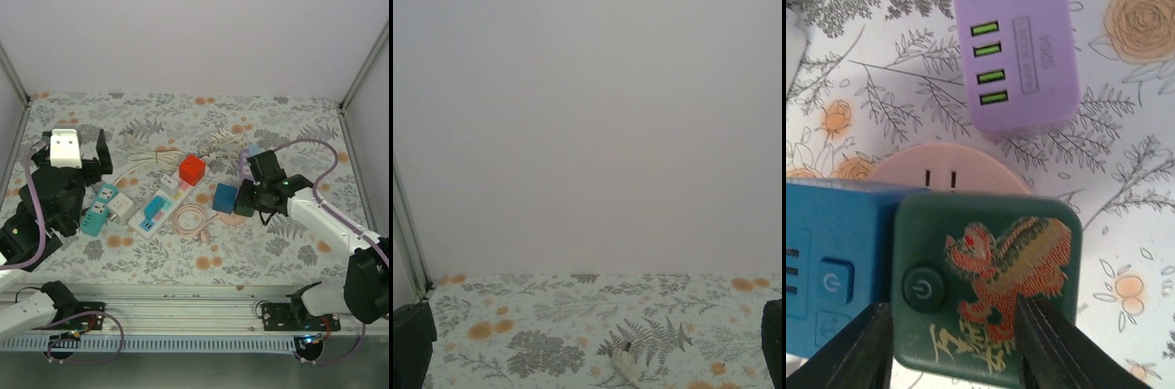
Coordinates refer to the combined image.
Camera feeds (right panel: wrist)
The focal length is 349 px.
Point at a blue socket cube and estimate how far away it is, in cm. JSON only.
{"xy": [799, 259], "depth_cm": 11.5}
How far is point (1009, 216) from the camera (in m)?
0.097
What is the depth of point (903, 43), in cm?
19.6
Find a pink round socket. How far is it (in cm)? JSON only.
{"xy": [949, 167], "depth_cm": 16.2}
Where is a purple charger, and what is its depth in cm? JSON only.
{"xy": [1018, 65], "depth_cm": 15.1}
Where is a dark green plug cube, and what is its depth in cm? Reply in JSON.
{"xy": [989, 244], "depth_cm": 9.9}
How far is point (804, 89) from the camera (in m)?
0.214
